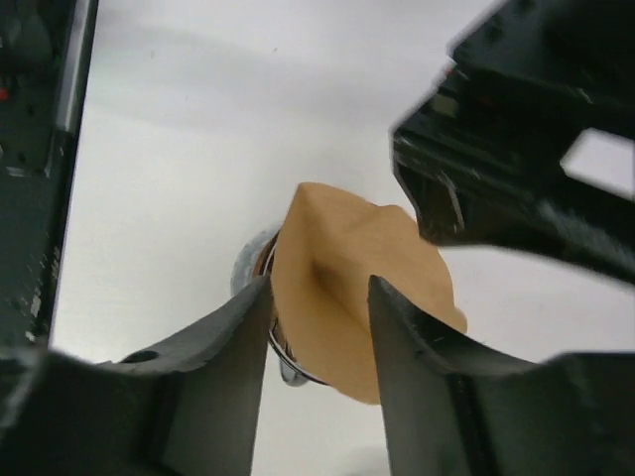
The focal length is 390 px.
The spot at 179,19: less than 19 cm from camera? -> no
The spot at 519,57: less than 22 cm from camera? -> yes
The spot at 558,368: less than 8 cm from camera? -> yes
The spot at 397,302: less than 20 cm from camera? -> yes
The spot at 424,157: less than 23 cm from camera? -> yes
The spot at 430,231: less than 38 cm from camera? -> yes
